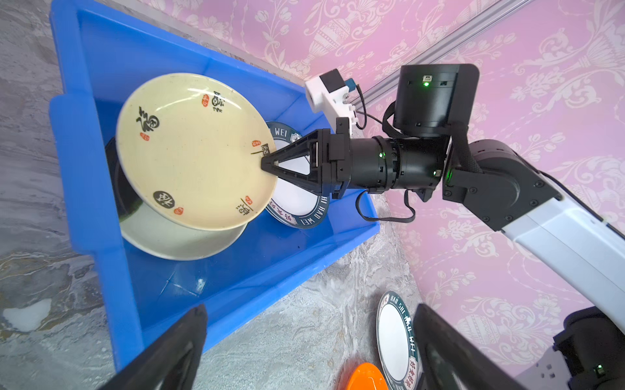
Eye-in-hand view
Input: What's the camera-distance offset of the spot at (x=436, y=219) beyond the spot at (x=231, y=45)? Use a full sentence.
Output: The distance from the camera to the spot at (x=436, y=219) exceeds that to the spot at (x=231, y=45) by 10.8 in.
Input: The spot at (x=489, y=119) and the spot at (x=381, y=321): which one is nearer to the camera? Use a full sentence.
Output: Of the spot at (x=489, y=119) and the spot at (x=381, y=321), nearest the camera position is the spot at (x=381, y=321).
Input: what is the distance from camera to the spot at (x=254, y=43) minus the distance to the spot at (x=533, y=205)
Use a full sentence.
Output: Seen from the camera, the spot at (x=254, y=43) lies further off than the spot at (x=533, y=205) by about 9.6 in.
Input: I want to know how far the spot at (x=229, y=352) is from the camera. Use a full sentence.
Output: The depth of the spot at (x=229, y=352) is 9.5 in.
